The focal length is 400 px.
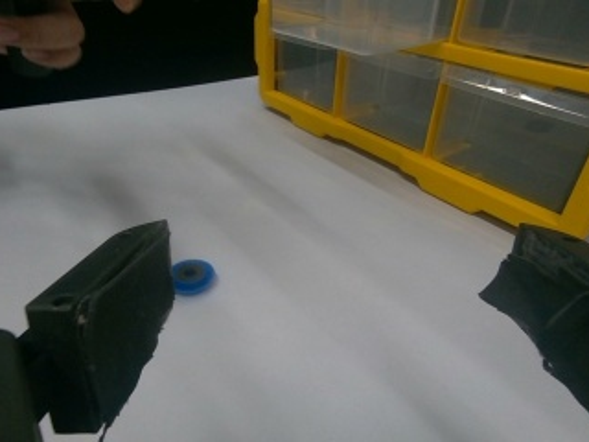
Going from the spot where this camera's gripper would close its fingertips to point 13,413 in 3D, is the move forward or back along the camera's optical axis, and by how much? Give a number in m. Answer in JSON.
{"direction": "back", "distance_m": 0.061}

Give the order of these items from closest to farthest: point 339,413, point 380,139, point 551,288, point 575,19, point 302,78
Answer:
point 551,288 → point 339,413 → point 575,19 → point 380,139 → point 302,78

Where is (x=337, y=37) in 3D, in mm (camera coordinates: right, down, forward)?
(31, -130, 282)

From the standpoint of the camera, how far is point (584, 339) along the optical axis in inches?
2.75

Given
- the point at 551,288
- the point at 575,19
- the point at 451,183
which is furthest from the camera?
the point at 451,183

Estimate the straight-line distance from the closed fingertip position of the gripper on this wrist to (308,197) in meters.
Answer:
0.226

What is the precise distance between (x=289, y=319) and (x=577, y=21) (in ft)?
0.806

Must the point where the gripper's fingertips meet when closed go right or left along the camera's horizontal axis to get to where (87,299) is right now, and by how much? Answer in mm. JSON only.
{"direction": "left", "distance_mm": 44}

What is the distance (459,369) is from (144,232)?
0.175 meters

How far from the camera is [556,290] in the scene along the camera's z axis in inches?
3.01

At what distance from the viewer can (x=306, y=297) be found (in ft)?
0.783

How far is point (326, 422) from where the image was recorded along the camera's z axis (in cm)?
17.4

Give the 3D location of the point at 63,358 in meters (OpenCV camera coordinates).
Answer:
(-0.038, 0.023, 0.066)

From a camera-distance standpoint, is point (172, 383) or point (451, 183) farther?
point (451, 183)

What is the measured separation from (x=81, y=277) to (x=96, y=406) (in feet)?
0.074

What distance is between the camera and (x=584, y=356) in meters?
0.070

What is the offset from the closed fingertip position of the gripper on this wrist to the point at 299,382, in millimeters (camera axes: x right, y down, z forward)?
(-7, 70, 78)

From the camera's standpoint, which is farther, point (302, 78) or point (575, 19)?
point (302, 78)

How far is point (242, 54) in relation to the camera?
70.3 centimetres

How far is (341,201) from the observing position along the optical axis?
1.098 ft

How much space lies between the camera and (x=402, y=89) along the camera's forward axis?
1.164 feet

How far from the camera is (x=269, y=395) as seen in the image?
184 millimetres

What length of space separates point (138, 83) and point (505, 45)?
52.0cm

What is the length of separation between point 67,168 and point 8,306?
179 millimetres

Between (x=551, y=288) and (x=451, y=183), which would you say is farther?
(x=451, y=183)

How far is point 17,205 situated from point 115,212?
79 mm

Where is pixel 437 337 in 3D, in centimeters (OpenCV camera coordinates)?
(7.7, 6.3, 21.5)
